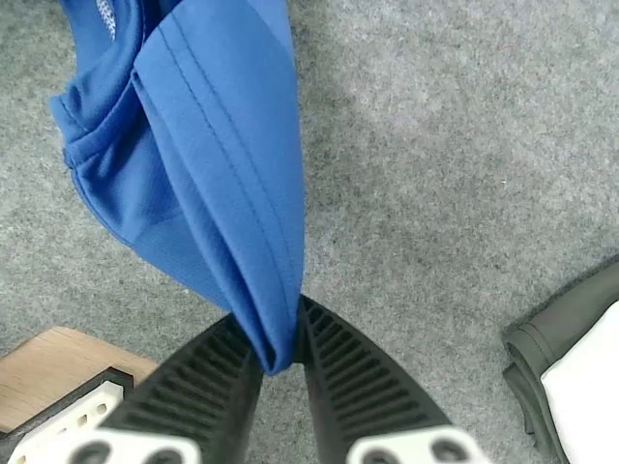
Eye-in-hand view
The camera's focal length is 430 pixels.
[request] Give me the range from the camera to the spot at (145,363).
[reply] 0.238m
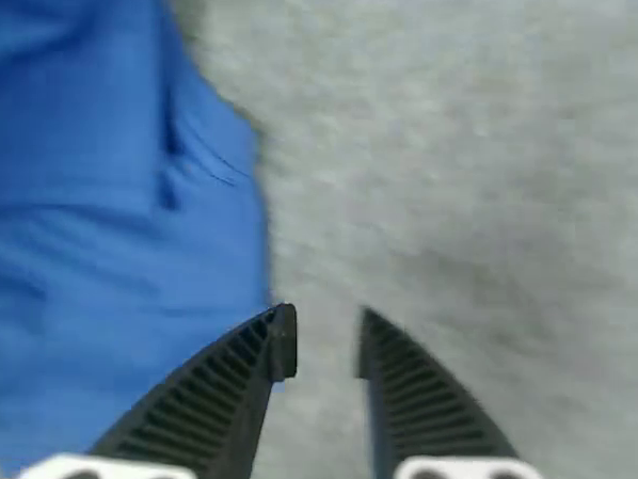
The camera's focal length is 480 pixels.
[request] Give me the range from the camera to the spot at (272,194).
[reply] 0.223m
